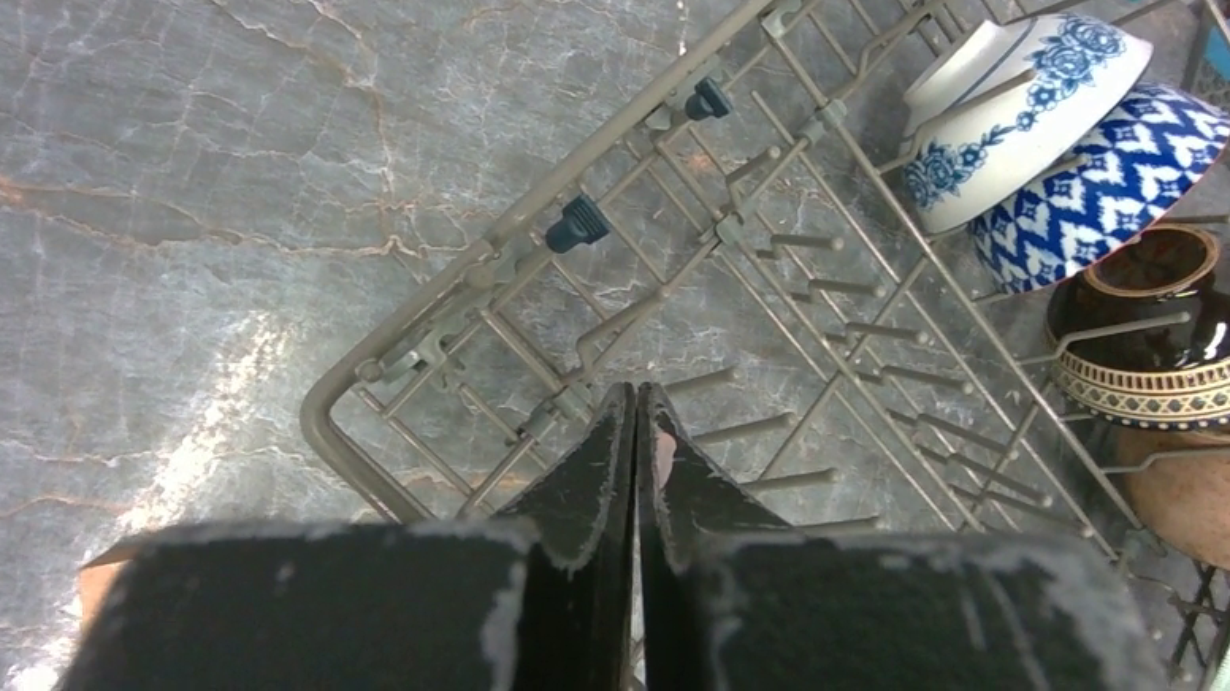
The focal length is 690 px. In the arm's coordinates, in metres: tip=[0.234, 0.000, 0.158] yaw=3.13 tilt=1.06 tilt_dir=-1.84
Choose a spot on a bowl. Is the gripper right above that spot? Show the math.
Bowl: at (1149, 151)
Going straight down, the gripper lands at: (491, 397)
Offset right in the image ≈ 0.224 m
Offset up in the image ≈ 0.093 m
Image right, in the arm's axes = (cos(yaw), sin(yaw)) = (cos(3.13), sin(3.13)) = (-1.000, 0.012)
Image up, in the arm's axes = (-sin(yaw), cos(yaw)) = (-0.012, -1.000)
Move = offset right · image right + offset up · image up = 0.224 · (-1.000, 0.012) + 0.093 · (-0.012, -1.000) = (-0.225, -0.090) m
Target = tip + move = (0.234, 0.000) + (-0.225, -0.090) = (0.009, -0.090) m
Length of the move = √((-0.225)² + (-0.090)²) = 0.242 m
Lined up (within 0.02 m)? 0.242 ≥ 0.02, so no
